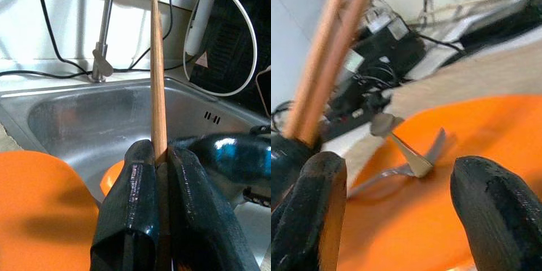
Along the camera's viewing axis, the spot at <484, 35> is 49 cm out.
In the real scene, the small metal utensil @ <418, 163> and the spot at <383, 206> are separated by 5 cm, point to point.
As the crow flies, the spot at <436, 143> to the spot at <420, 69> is 35 cm.
